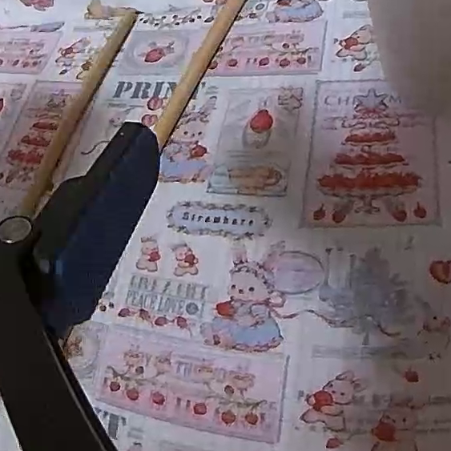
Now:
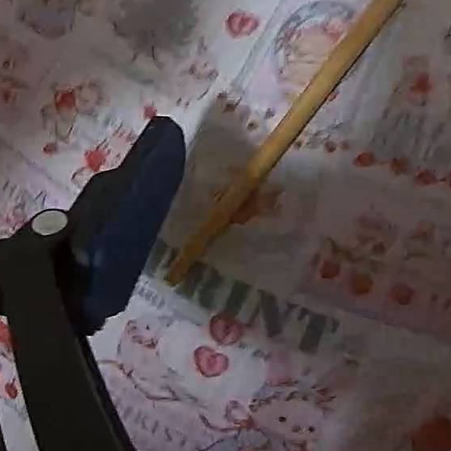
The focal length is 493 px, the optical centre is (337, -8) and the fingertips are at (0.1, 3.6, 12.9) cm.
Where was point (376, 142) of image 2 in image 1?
[129, 300]
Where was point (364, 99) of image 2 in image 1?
[120, 273]
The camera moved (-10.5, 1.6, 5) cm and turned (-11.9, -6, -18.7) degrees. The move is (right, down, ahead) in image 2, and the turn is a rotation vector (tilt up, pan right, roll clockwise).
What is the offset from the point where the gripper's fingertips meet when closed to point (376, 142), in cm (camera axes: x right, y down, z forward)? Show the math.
Same point in image 1: (129, 300)
Lens distortion: too large to triangulate
Depth by eye ≈ 13.2 cm
Right of the camera ≈ 1.1 cm
Down from the camera ≈ 4.2 cm
From the fingertips = (right, down, depth) - fingertips = (1.1, 4.2, 13.2) - (0.1, 3.6, 12.9) = (1.0, 0.6, 0.3) cm
If I closed now, would that point be between the fingertips? yes
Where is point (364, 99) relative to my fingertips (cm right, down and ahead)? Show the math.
Same point in image 1: (120, 273)
Lens distortion: too large to triangulate
Depth by eye ≈ 14.1 cm
Right of the camera = (x - centre x) · depth / focal length = (364 - 337) · 14.1 / 493 = 0.8 cm
Down from the camera = (y - centre y) · depth / focal length = (99 - (-8)) · 14.1 / 493 = 3.1 cm
From the fingertips = (right, down, depth) - fingertips = (0.8, 3.1, 14.1) - (0.1, 3.6, 12.9) = (0.7, -0.5, 1.2) cm
If I closed now, would that point be between the fingertips? maybe
